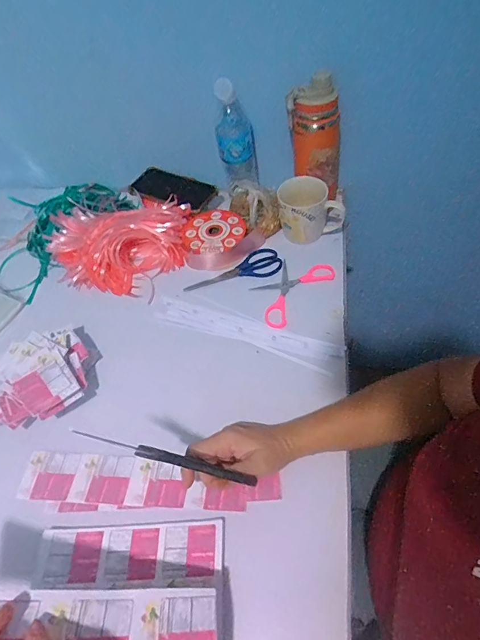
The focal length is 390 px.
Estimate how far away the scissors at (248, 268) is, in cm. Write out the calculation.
Opposite edges: (183, 290), (281, 258)
Real span across the line of sight: about 17.7 cm
Apparent span = sqrt((281 - 183)^2 + (290 - 258)^2) = 103 px
Depth = focal length * real span / apparent span = 390 * 17.7 / 103 = 67.0 cm
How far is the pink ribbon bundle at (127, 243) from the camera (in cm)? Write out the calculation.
Opposite edges: (51, 256), (185, 246)
Real span across the line of sight: about 24.2 cm
Apparent span = sqrt((185 - 51)^2 + (256 - 246)^2) = 134 px
Depth = focal length * real span / apparent span = 390 * 24.2 / 134 = 70.4 cm
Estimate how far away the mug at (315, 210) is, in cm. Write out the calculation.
Opposite edges: (278, 209), (345, 209)
Real span across the line of sight: about 11.6 cm
Apparent span = 345 - 278 = 67 px
Depth = focal length * real span / apparent span = 390 * 11.6 / 67 = 67.5 cm
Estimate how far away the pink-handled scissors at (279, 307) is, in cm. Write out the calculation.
Opposite edges: (267, 326), (329, 265)
Real span across the line of sight: about 14.4 cm
Apparent span = sqrt((329 - 267)^2 + (326 - 265)^2) = 87 px
Depth = focal length * real span / apparent span = 390 * 14.4 / 87 = 64.6 cm
